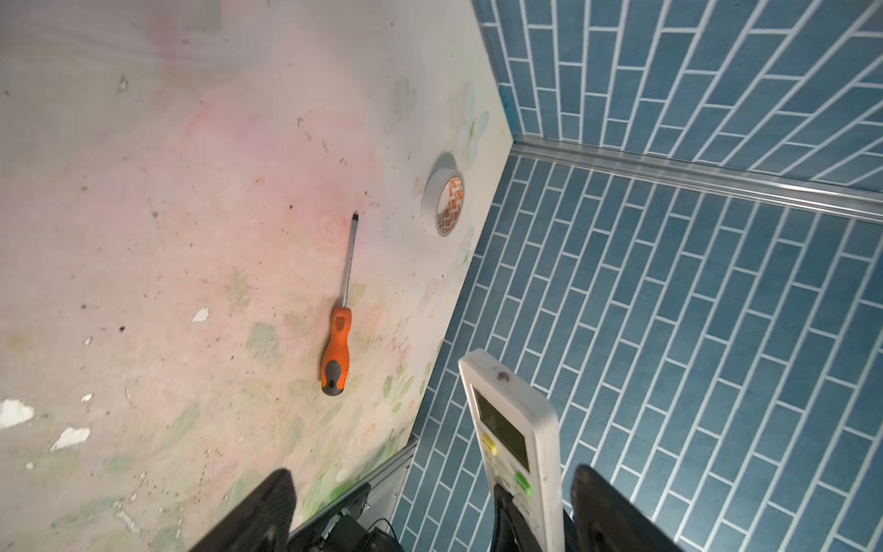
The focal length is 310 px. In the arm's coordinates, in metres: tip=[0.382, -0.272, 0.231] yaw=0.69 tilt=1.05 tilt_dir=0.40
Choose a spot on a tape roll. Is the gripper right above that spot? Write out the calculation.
Tape roll: at (437, 208)
Spot straight below the gripper: (96, 263)
Gap right in the image ≈ 0.332 m
Gap up in the image ≈ -0.096 m, ignoring height (the point only appears above the landing spot because of the viewpoint)
Image right, in the arm's axes = (cos(yaw), sin(yaw)) = (cos(0.69), sin(0.69)) = (0.771, 0.637)
Image up, in the arm's axes = (-sin(yaw), cos(yaw)) = (-0.637, 0.771)
Move = gap right × image right + gap up × image up = 0.332 × (0.771, 0.637) + (-0.096) × (-0.637, 0.771) = (0.317, 0.137) m
Target = tip + move = (0.382, -0.272) + (0.317, 0.137) = (0.699, -0.135) m
Length of the move = √(0.317² + 0.137²) = 0.345 m
Lined up (within 0.02 m)? 0.345 ≥ 0.02, so no
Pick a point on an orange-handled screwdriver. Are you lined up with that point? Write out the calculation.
Orange-handled screwdriver: at (335, 359)
Spot straight below the gripper: (96, 263)
Gap right in the image ≈ 0.113 m
Gap up in the image ≈ -0.182 m
Image right, in the arm's axes = (cos(yaw), sin(yaw)) = (cos(0.69), sin(0.69)) = (0.771, 0.637)
Image up, in the arm's axes = (-sin(yaw), cos(yaw)) = (-0.637, 0.771)
Move = gap right × image right + gap up × image up = 0.113 × (0.771, 0.637) + (-0.182) × (-0.637, 0.771) = (0.203, -0.068) m
Target = tip + move = (0.382, -0.272) + (0.203, -0.068) = (0.585, -0.340) m
Length of the move = √(0.203² + (-0.068)²) = 0.214 m
Lined up (within 0.02 m)? 0.214 ≥ 0.02, so no
